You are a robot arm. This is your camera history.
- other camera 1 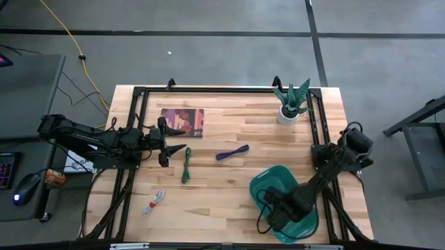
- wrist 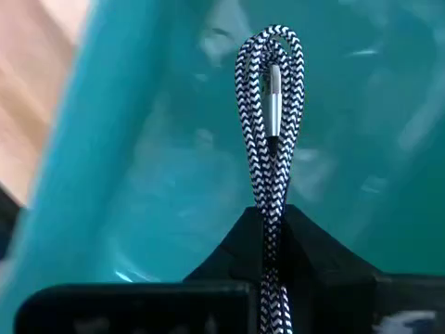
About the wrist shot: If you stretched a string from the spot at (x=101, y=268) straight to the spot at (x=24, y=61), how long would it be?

Roughly 5.5 inches in a straight line.

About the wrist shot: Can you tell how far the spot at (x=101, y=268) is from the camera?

The spot at (x=101, y=268) sits about 8.5 inches away.

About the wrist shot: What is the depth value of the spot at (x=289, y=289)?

Looks like 2.9 inches.

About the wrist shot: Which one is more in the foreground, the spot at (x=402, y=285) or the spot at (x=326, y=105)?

The spot at (x=402, y=285) is closer to the camera.

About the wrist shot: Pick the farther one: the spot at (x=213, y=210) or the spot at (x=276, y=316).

The spot at (x=213, y=210) is further away.

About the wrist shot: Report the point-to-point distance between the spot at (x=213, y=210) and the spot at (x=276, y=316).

Straight line: 4.4 inches.

